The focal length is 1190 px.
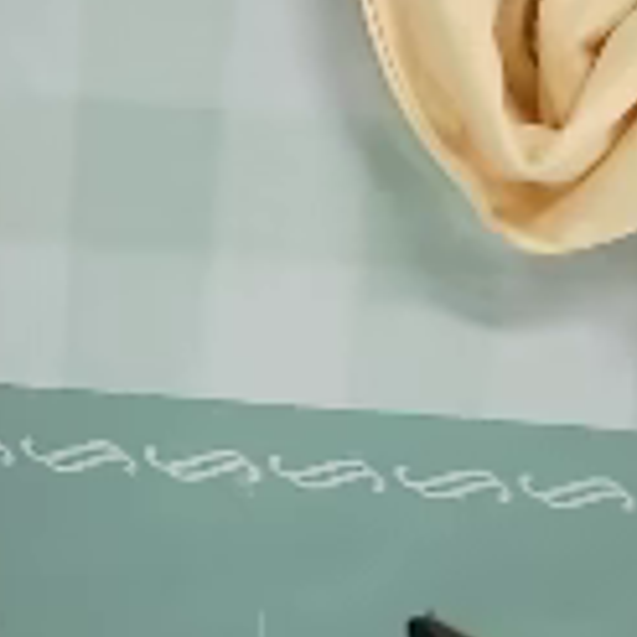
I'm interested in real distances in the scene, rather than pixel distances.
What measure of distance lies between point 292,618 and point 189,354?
0.08 meters

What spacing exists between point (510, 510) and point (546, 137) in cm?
10.6

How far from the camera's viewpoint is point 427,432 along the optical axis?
0.34m

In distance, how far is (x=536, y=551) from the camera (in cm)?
34.8

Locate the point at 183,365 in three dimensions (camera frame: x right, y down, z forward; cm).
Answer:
(-3.8, 1.3, 33.5)

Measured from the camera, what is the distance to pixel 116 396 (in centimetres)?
33.5

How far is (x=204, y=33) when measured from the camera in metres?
0.33

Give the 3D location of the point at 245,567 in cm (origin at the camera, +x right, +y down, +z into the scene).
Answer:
(-2.1, 7.3, 34.2)

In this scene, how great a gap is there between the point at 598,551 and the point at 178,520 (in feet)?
0.40

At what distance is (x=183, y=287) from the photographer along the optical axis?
333 millimetres

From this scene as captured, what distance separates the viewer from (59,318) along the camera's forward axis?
0.33 meters

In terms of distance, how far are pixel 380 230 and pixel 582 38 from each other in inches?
2.74

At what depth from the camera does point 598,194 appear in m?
0.31

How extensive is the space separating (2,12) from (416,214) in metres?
0.12

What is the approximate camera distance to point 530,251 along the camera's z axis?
342 millimetres

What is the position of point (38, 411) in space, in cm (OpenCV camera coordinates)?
(-8.0, 2.6, 33.3)

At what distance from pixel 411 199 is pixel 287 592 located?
0.12 meters

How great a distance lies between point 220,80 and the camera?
0.33 meters
